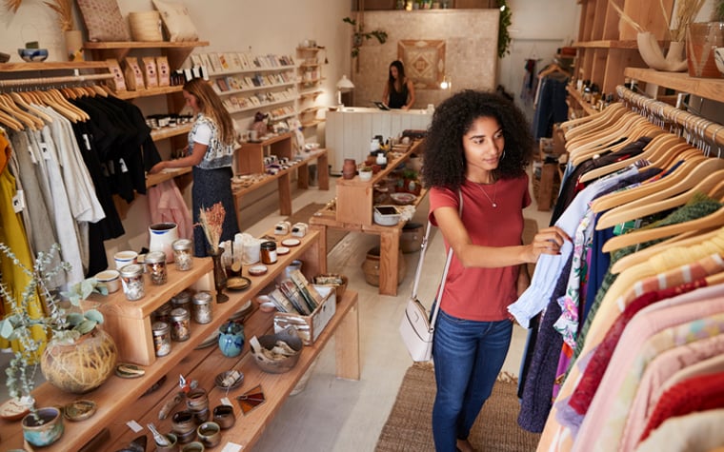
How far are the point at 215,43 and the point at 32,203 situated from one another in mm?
3431

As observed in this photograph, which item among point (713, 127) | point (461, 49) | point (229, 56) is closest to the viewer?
point (713, 127)

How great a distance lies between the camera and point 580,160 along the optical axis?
1.85 m

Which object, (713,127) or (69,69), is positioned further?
(69,69)

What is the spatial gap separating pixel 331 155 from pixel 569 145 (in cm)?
662

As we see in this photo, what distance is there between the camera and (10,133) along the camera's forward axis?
2918mm

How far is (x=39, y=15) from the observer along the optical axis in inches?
142

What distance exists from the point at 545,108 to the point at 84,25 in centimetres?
760

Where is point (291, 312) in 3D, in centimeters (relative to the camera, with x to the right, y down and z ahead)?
(-35, 44, 256)

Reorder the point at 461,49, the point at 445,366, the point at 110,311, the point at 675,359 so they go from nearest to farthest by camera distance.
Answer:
the point at 675,359 → the point at 110,311 → the point at 445,366 → the point at 461,49

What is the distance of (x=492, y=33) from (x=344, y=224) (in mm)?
7482

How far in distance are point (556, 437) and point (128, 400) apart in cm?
128

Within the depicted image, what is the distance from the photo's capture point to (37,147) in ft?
9.92

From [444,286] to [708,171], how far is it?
1036mm

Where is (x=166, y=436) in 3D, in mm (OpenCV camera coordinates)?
(-720, 774, 1867)

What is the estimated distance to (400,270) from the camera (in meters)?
4.48

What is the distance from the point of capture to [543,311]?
1636mm

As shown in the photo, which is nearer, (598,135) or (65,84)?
(598,135)

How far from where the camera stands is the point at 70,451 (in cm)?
144

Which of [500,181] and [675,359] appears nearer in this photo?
[675,359]

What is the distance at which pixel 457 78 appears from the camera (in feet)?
34.8

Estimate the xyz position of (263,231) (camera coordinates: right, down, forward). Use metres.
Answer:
(-1.16, 0.07, 5.98)

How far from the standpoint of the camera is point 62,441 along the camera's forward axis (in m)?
1.44
